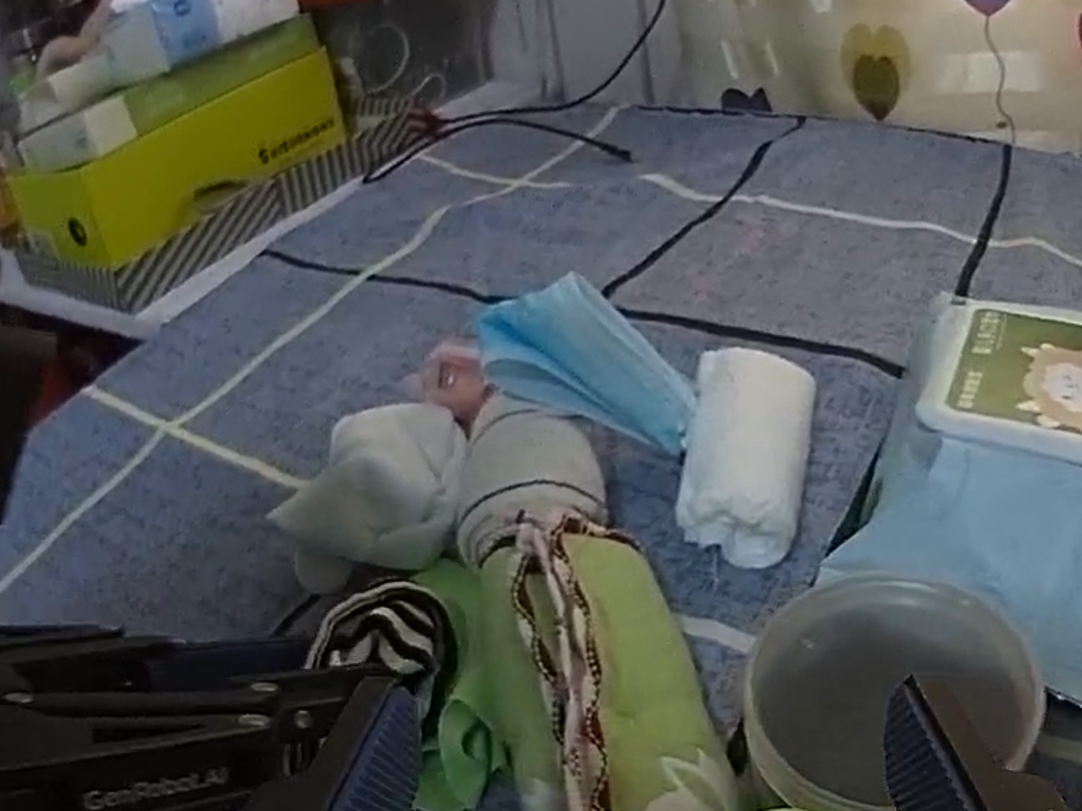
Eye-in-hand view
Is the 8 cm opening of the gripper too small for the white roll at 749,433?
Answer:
Nope
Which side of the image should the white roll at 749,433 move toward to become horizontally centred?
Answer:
left
